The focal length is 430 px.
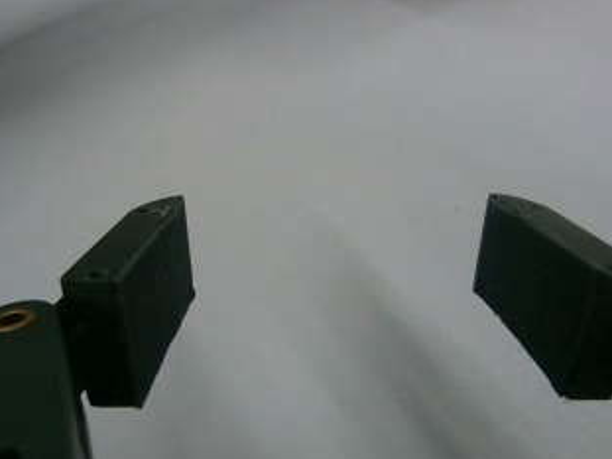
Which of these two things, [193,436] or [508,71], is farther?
[508,71]

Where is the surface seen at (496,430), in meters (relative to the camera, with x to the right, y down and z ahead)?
(0.056, 0.058, 0.124)

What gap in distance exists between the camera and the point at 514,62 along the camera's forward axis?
0.212m

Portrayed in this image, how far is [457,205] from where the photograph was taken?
0.170 metres

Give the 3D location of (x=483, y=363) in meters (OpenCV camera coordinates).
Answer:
(0.056, 0.042, 0.135)

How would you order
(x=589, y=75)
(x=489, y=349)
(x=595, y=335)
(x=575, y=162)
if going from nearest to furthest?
(x=595, y=335), (x=489, y=349), (x=575, y=162), (x=589, y=75)

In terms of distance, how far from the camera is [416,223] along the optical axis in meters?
0.169

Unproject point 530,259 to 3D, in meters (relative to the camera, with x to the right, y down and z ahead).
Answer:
(0.045, 0.006, 0.086)

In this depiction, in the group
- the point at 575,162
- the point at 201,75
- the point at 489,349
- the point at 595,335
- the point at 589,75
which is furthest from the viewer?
the point at 201,75

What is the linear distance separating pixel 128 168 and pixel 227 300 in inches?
3.91

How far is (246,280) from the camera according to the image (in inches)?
6.63

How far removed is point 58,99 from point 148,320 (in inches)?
9.75

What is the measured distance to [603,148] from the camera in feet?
0.568

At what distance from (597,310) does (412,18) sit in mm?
225

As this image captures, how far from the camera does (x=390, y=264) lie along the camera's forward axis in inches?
6.34

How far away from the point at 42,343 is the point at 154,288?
22 millimetres

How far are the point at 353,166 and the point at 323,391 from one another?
98 millimetres

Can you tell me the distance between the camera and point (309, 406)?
138 millimetres

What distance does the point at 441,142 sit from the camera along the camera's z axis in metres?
0.191

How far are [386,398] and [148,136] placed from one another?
0.179 m

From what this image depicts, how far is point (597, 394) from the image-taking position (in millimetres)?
77

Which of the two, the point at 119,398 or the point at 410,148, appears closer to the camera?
the point at 119,398
